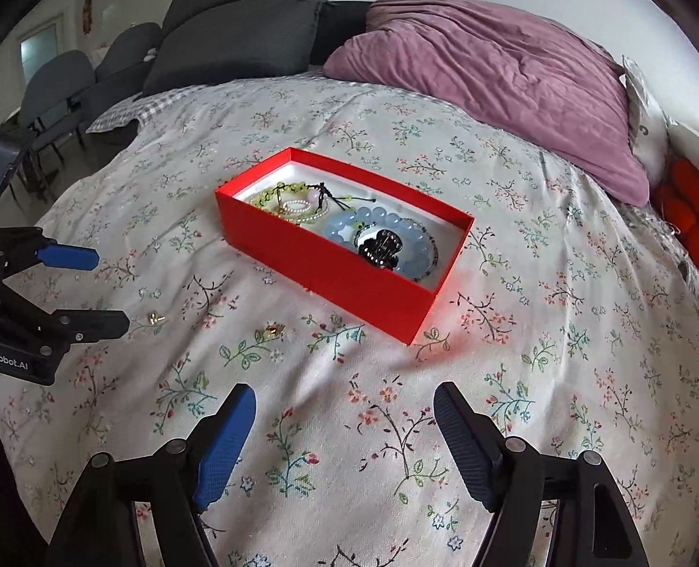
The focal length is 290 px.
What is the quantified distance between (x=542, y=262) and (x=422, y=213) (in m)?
0.148

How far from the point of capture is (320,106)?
0.411m

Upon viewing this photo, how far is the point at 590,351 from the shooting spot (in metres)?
0.194

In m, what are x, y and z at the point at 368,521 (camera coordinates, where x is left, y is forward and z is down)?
(-0.011, 0.113, 0.122)

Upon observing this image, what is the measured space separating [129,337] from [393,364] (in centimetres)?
19.6

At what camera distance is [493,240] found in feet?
0.877

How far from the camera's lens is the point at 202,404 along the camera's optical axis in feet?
0.503

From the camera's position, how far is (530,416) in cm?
15.8

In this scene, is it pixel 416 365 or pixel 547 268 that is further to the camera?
pixel 547 268

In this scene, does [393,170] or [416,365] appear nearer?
[416,365]

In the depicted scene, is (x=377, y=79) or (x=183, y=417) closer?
(x=183, y=417)

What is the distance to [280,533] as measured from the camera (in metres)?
0.105

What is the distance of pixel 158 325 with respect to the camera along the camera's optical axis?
18.5 centimetres

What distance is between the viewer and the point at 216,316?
0.635 feet

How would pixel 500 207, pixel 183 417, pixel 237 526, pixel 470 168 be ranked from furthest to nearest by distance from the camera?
pixel 470 168 > pixel 500 207 > pixel 183 417 > pixel 237 526

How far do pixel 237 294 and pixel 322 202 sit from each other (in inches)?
3.87

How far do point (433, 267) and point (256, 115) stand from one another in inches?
16.36

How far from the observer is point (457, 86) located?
0.490 meters

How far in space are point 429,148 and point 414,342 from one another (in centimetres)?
27.9

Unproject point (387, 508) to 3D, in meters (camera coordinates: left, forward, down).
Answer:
(-0.021, 0.119, 0.117)

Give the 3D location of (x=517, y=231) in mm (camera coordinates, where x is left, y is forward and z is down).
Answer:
(-182, 278, -60)

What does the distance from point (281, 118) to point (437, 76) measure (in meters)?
0.360

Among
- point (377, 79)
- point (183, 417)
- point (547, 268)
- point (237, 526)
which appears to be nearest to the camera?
point (237, 526)
